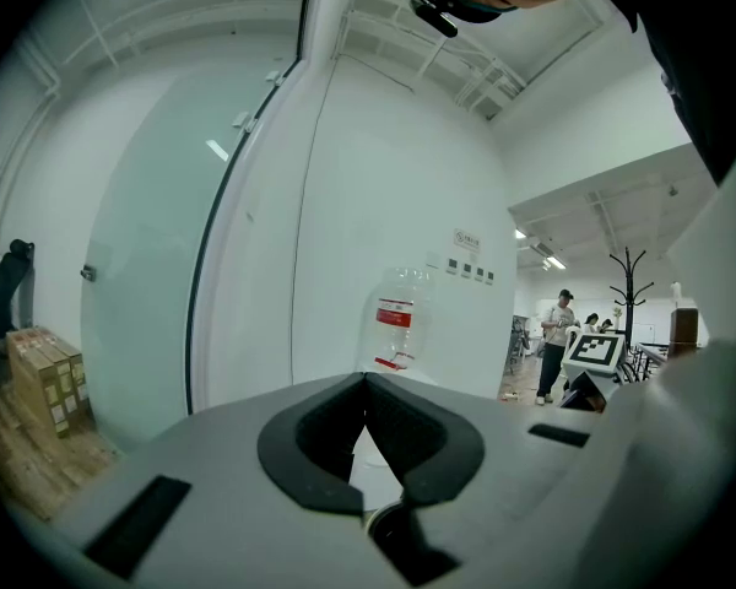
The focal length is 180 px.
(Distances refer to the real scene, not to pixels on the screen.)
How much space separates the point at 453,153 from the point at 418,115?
40.4 centimetres

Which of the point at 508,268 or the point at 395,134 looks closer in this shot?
the point at 395,134

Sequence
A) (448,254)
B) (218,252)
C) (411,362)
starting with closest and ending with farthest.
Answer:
(218,252)
(411,362)
(448,254)

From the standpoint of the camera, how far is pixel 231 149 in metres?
0.48

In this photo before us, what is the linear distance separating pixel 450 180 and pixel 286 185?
3.512ft

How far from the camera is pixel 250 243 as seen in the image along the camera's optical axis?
0.74 metres

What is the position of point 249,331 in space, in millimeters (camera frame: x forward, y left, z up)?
(743, 530, -174)

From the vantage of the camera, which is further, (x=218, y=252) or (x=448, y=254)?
(x=448, y=254)

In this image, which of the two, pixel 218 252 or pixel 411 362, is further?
pixel 411 362

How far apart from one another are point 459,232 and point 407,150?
0.64m

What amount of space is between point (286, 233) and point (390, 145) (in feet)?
2.81

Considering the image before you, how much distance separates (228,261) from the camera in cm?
70.4

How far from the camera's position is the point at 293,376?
80.6 centimetres

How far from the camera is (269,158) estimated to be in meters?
0.74

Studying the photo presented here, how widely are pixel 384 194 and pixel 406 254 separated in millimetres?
361

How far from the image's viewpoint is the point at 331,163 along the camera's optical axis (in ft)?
2.79

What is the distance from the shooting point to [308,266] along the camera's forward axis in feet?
2.71

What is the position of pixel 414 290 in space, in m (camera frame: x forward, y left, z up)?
(0.754, -0.191, 0.017)

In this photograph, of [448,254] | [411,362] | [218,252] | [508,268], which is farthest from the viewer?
[508,268]

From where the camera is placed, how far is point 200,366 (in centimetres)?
46.7

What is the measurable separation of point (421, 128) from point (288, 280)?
140.6cm

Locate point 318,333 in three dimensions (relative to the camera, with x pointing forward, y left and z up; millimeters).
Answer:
(844, 232, -183)

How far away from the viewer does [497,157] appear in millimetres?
1335
